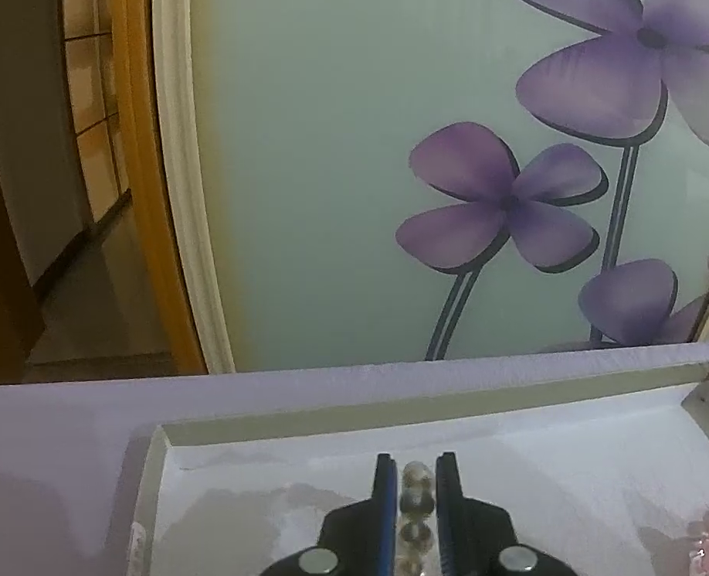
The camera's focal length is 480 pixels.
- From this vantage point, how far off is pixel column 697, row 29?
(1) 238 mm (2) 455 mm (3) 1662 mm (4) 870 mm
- (2)
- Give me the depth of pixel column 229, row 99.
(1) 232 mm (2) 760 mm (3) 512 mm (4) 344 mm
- (3)
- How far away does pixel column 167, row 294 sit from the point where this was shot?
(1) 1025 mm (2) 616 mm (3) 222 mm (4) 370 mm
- (2)
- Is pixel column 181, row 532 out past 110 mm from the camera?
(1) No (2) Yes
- (2)
